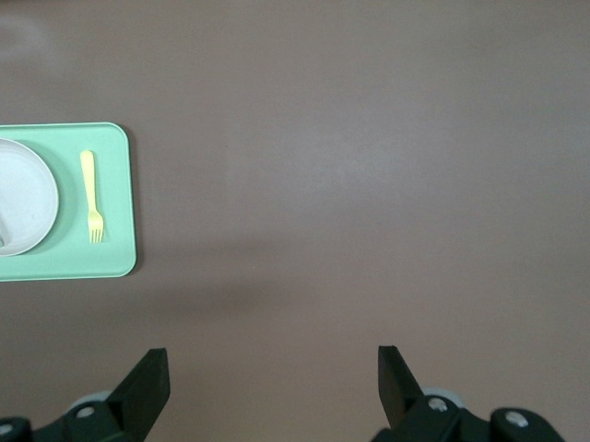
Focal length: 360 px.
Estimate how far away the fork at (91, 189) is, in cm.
61.5
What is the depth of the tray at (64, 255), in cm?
61.9
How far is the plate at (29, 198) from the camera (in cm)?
61.0
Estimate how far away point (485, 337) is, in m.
0.646
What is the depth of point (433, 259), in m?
0.633
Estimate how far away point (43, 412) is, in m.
0.641
